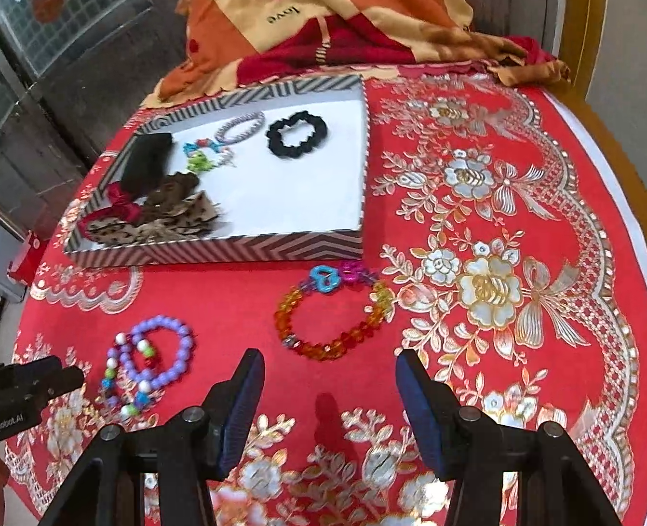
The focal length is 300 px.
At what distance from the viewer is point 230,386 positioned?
91mm

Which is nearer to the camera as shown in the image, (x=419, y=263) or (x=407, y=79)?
(x=419, y=263)

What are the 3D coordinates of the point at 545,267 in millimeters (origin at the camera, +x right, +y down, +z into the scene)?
(165, 1, 178)

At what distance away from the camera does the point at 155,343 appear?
0.20 metres

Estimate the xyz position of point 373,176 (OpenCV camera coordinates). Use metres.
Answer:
(0.044, -0.076, 0.250)

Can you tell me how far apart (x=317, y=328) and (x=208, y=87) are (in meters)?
0.45

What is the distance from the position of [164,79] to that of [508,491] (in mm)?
762

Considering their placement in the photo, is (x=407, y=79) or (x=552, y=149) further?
(x=407, y=79)

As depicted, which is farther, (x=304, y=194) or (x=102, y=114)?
(x=102, y=114)

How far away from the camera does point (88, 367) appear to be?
206 millimetres

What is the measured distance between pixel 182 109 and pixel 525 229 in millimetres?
419

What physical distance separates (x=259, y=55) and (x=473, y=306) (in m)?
0.47

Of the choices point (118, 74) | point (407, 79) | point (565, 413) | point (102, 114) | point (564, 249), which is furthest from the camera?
point (102, 114)

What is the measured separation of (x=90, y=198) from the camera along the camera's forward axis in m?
0.28

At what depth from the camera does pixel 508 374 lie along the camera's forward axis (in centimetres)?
14.9

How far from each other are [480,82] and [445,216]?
0.27 meters

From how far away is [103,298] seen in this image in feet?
0.80

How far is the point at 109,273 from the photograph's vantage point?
25.8 centimetres

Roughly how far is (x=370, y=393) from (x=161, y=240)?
8.59 inches

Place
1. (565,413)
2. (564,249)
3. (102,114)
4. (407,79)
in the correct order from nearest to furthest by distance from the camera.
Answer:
1. (565,413)
2. (564,249)
3. (407,79)
4. (102,114)

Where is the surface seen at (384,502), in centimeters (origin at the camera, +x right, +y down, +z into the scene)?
(3.5, 13.6, 12.6)

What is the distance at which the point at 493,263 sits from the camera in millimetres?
188

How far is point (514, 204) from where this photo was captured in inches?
8.24
